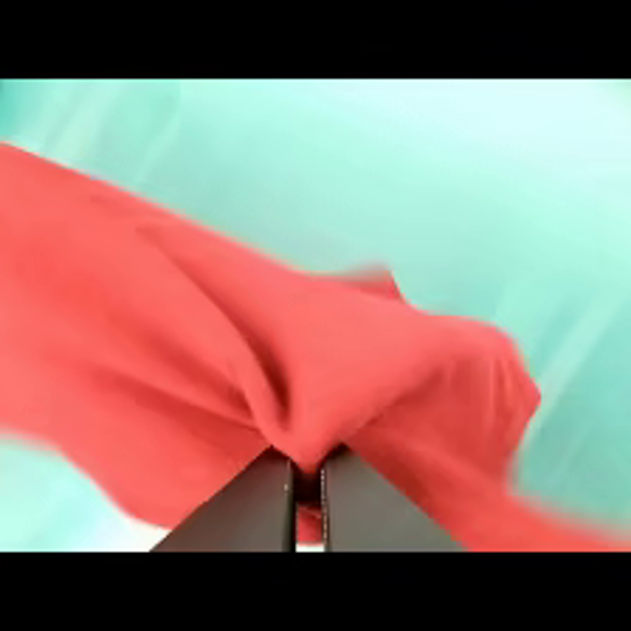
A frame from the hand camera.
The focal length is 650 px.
farther from camera (the surface at (356, 469) vs the surface at (409, 514)): The surface at (356, 469).
camera depth of the surface at (409, 533): 0.11 m.
the surface at (243, 522) depth estimate: 0.11 m.
depth reading for the surface at (398, 505): 0.12 m.
